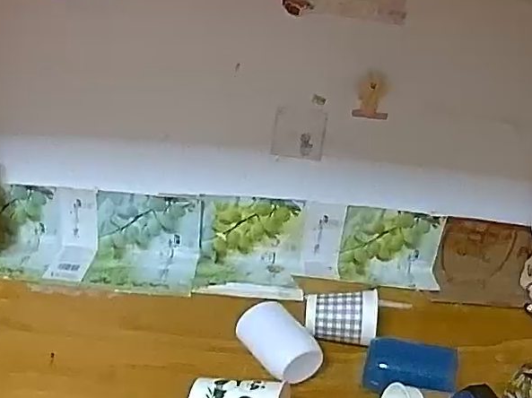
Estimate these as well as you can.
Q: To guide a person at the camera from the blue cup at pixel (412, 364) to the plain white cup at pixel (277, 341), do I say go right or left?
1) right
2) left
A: 2)
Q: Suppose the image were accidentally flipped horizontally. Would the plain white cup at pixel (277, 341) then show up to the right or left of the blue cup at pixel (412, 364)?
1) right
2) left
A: 1)
